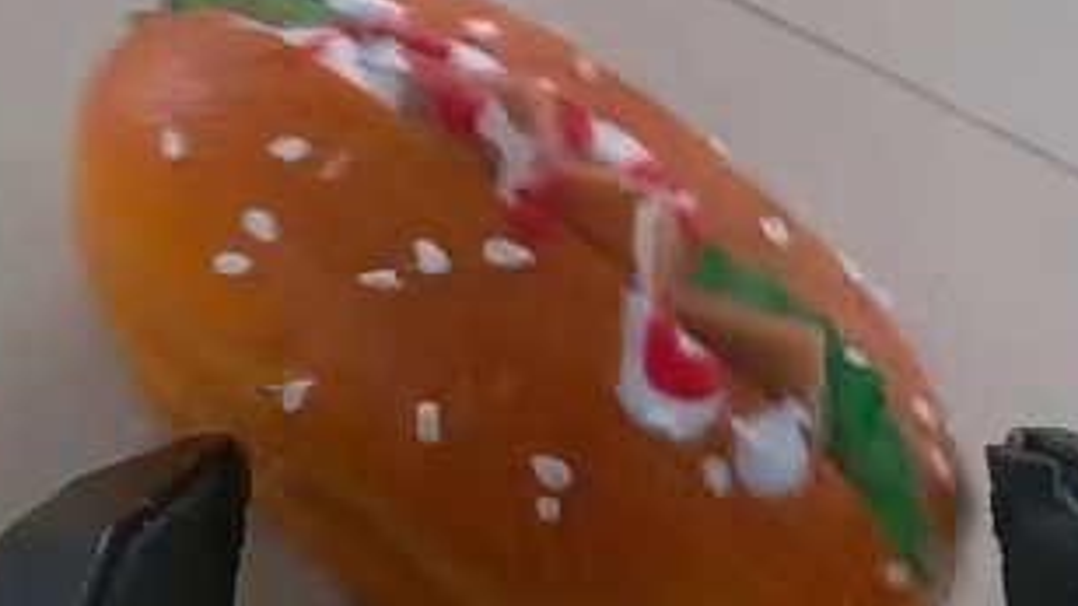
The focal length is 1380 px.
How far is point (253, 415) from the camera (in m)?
0.101
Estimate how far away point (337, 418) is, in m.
0.097
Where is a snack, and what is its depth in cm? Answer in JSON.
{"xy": [614, 436], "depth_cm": 9.3}
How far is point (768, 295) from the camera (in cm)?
10.1
